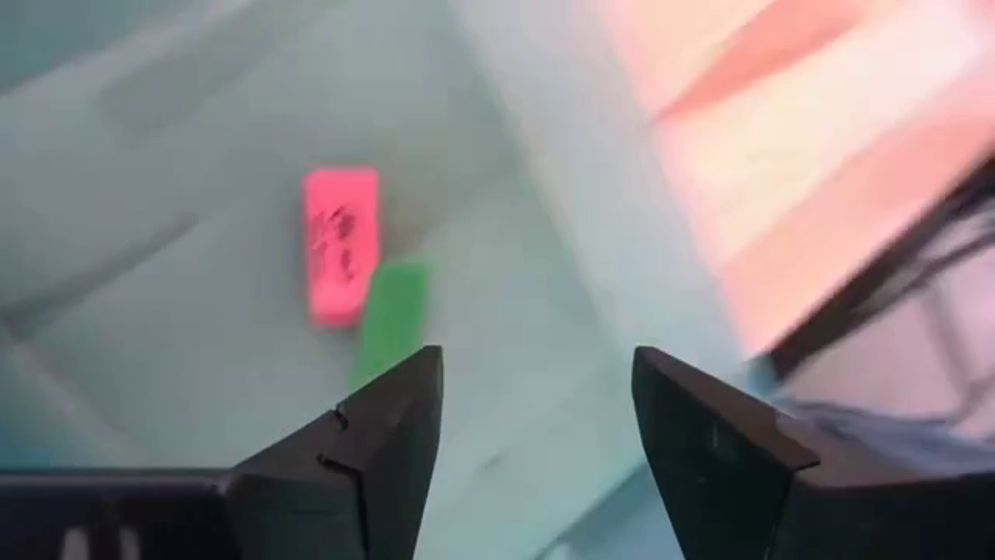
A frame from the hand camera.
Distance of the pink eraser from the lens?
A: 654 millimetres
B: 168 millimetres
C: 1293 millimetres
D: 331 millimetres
B
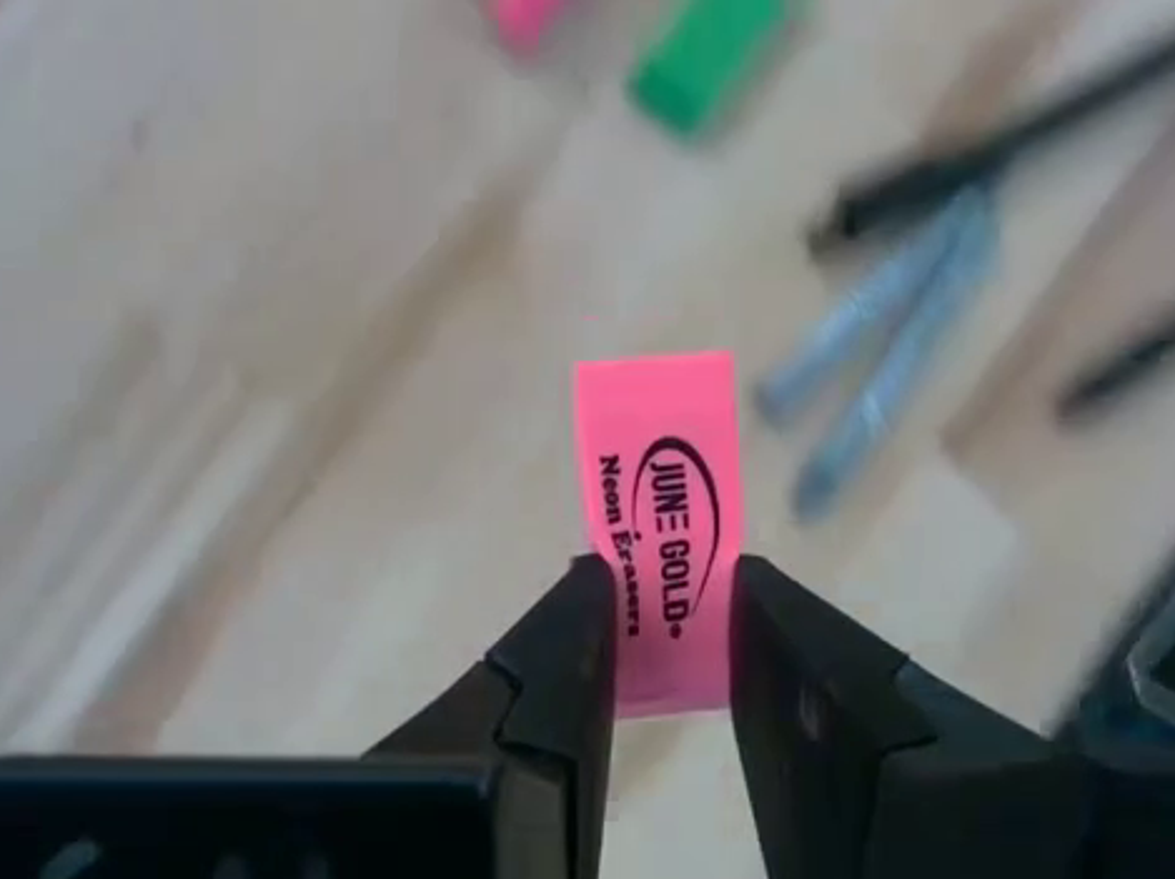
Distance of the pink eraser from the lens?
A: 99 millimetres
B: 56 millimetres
A
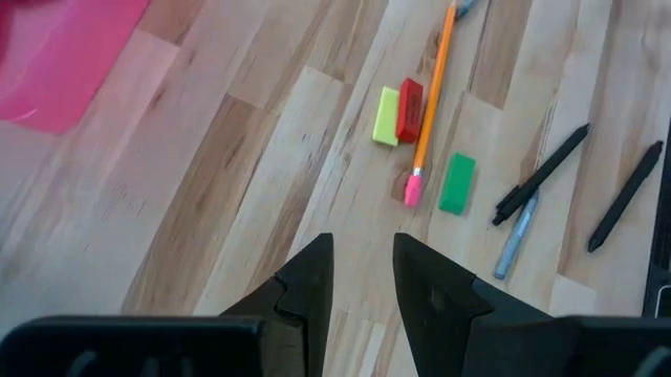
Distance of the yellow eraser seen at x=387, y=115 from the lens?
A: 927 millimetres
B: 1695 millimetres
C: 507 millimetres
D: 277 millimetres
D
